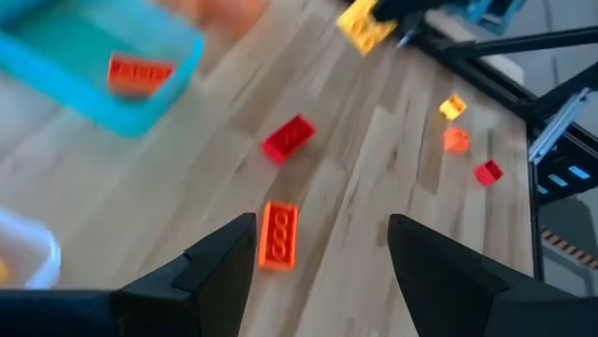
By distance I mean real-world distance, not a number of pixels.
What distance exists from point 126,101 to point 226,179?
0.457ft

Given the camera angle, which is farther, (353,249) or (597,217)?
(597,217)

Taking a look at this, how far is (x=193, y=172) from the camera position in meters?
0.34

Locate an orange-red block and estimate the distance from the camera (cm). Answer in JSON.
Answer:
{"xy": [278, 234], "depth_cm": 32.8}

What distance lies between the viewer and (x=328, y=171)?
411mm

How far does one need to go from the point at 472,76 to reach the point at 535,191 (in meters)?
0.25

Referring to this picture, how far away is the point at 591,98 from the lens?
1.868 feet

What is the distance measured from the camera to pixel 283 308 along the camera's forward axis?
314 millimetres

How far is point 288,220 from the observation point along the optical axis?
34.4 centimetres

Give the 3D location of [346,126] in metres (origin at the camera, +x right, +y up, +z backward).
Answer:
(0.068, 0.060, -0.459)

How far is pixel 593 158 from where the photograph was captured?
671 mm

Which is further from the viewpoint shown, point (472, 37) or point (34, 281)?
point (472, 37)

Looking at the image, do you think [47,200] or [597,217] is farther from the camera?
[597,217]

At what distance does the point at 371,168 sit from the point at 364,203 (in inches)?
2.21

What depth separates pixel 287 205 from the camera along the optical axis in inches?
14.46

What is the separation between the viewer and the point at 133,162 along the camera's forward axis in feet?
1.06

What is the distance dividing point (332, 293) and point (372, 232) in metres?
0.09

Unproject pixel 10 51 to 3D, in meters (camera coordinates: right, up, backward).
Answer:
(-0.247, 0.100, -0.272)
